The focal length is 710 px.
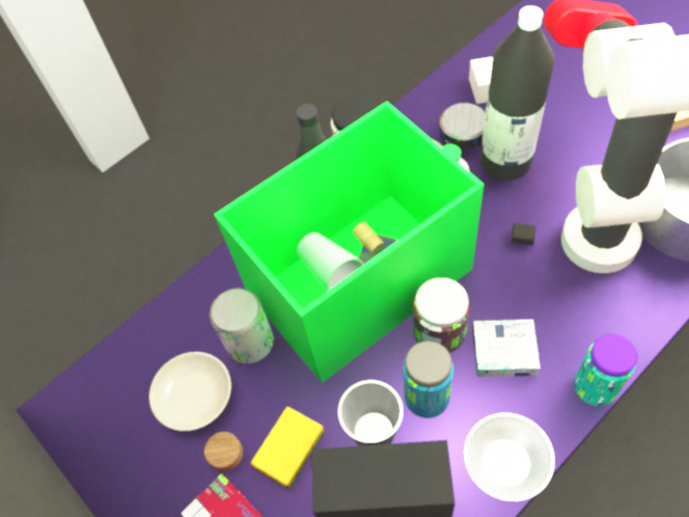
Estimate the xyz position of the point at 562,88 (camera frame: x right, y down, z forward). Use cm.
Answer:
(40.0, -31.0, 130.6)

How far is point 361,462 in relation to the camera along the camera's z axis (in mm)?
881

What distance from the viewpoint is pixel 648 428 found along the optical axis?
172.7cm

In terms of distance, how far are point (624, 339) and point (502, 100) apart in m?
0.39

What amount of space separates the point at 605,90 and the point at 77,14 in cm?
148.0

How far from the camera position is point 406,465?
874mm

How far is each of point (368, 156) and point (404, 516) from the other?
0.52m

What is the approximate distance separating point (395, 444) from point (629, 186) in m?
0.46

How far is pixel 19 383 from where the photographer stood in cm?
193.3

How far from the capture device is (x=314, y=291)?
44.31 inches

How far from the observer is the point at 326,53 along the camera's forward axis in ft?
8.20

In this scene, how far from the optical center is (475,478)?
3.058 feet

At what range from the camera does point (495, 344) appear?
3.361 feet

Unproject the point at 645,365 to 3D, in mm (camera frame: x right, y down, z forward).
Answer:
(432, 154, 1019)

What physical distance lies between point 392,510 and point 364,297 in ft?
0.88

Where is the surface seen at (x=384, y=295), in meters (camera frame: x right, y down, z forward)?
(0.055, 0.051, 0.976)

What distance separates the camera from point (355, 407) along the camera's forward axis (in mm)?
979
